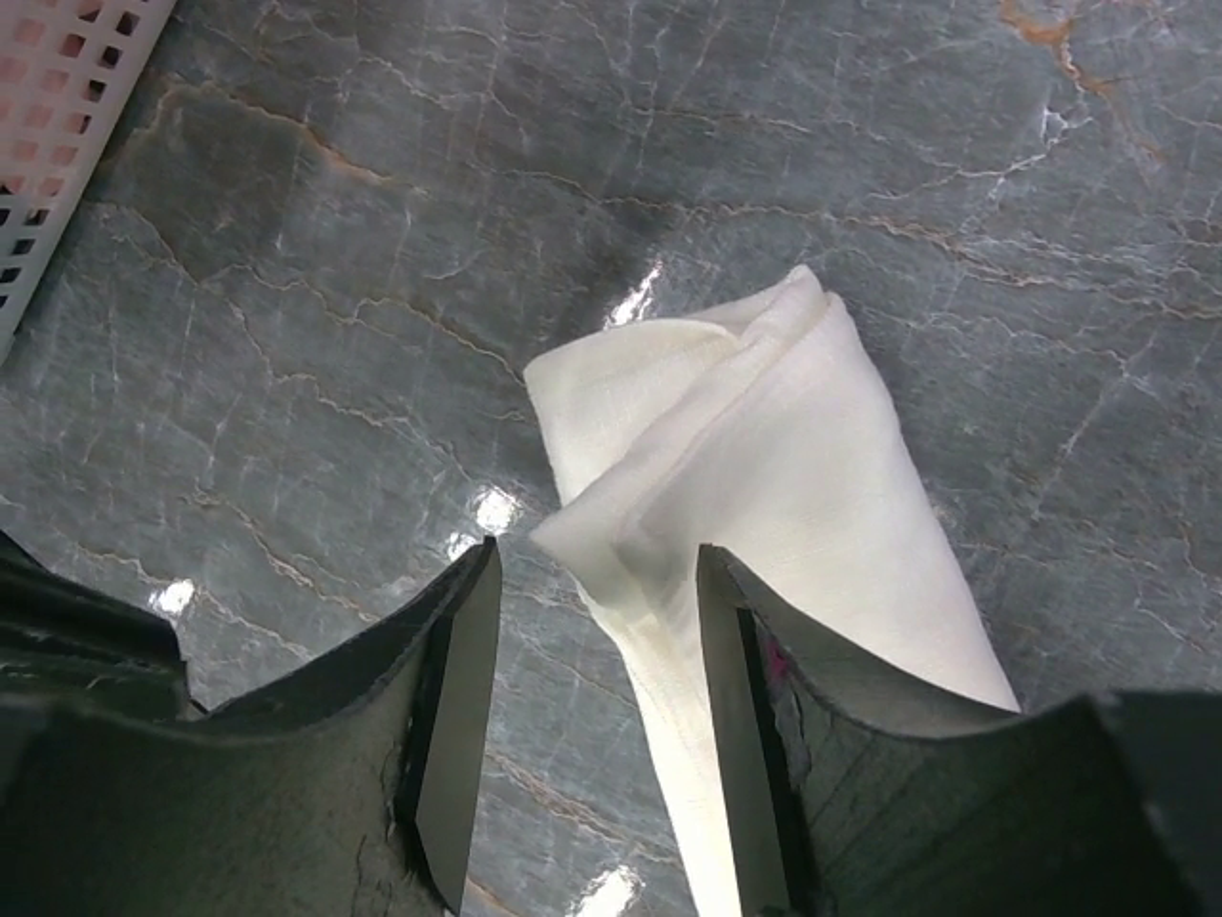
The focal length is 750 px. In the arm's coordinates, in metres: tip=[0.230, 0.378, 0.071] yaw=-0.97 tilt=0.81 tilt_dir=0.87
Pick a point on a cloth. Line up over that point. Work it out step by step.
Cloth: pixel (736, 425)
Spot straight below the gripper: (598, 564)
Error right in the image ≈ 0.026 m
Error up in the image ≈ 0.027 m
Image right, in the arm's axes = (cos(yaw), sin(yaw)) = (cos(-0.97), sin(-0.97)) = (0.565, -0.825)
Image up, in the arm's axes = (-sin(yaw), cos(yaw)) = (0.825, 0.565)
Move = error right × image right + error up × image up = 0.026 × (0.565, -0.825) + 0.027 × (0.825, 0.565) = (0.037, -0.006) m
New position = tip + move = (0.230, 0.378) + (0.037, -0.006) = (0.267, 0.372) m
Length of the move = √(0.037² + (-0.006)²) = 0.037 m
Lined up to begin with (within 0.02 m)? 0.037 ≥ 0.02, so no
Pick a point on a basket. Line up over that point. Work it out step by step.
Basket: pixel (73, 56)
Spot straight below the gripper: (598, 564)
Error right in the image ≈ -0.146 m
Error up in the image ≈ 0.121 m
Image right, in the arm's axes = (cos(yaw), sin(yaw)) = (cos(-0.97), sin(-0.97)) = (0.565, -0.825)
Image up, in the arm's axes = (-sin(yaw), cos(yaw)) = (0.825, 0.565)
Move = error right × image right + error up × image up = -0.146 × (0.565, -0.825) + 0.121 × (0.825, 0.565) = (0.017, 0.189) m
New position = tip + move = (0.230, 0.378) + (0.017, 0.189) = (0.247, 0.567) m
Length of the move = √(0.017² + 0.189²) = 0.190 m
Lined up to begin with (within 0.02 m)? 0.190 ≥ 0.02, so no
